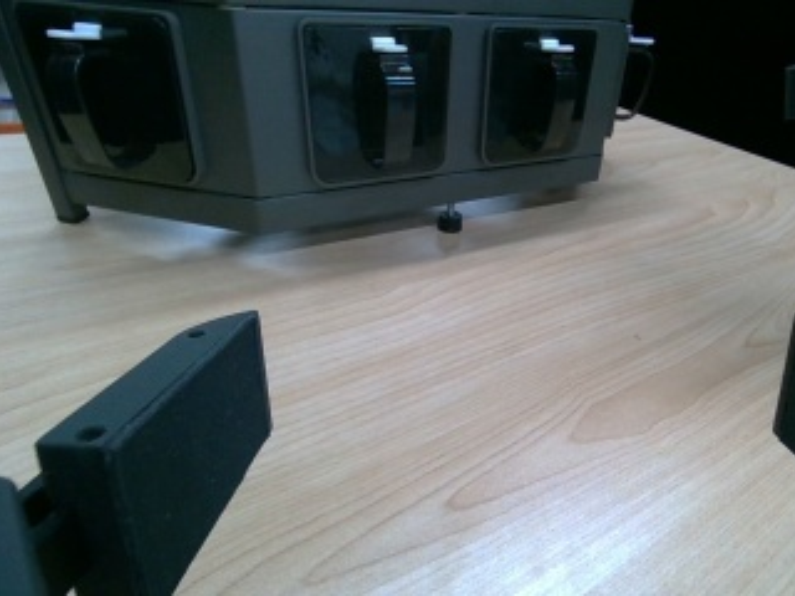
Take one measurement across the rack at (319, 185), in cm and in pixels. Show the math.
Real size ≈ 37.9 cm
Opposite edges: (21, 117), (612, 117)
Size in the image = 612 - 21 = 591 px
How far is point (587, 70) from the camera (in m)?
0.369
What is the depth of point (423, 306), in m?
0.298
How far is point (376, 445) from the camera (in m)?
0.211
